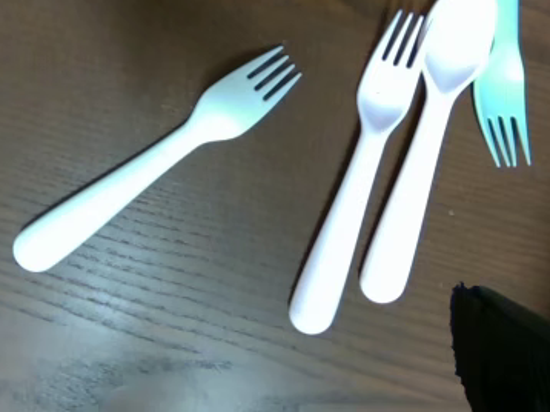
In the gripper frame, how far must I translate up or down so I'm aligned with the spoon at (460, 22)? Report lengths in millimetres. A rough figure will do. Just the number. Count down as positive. -18
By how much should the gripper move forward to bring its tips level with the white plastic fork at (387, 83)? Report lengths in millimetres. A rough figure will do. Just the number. 153
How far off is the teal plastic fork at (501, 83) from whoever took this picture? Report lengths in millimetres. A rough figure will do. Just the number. 238
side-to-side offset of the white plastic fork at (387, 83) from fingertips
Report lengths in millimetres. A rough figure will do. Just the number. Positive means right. 84
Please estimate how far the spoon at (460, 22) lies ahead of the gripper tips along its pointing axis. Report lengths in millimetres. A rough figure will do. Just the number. 160
